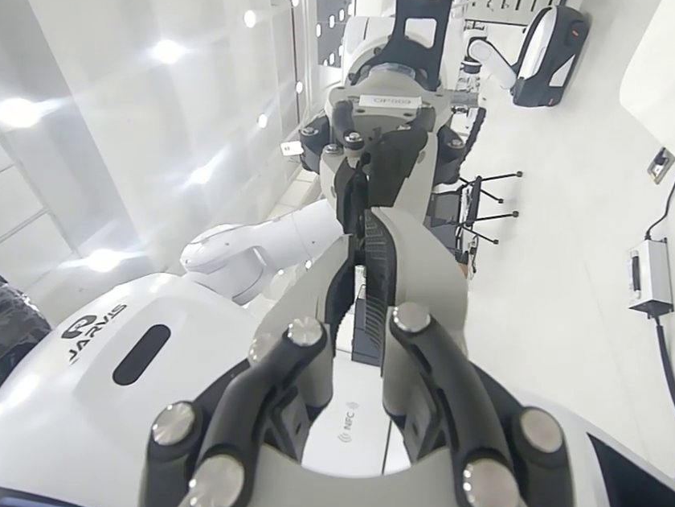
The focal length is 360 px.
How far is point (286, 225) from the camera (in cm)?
57.5
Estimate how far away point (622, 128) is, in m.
1.820
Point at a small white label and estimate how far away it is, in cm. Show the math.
Location: (381, 101)
Edge pixels: (358, 101), (421, 103)
Apparent size = √((421 − 358)² + (103 − 101)²) = 63 px
Physical size ≈ 3.5 cm
Distance = focal length × physical size ÷ apparent size = 360 × 3.5 ÷ 63 = 20.0 cm
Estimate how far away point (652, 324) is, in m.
1.325
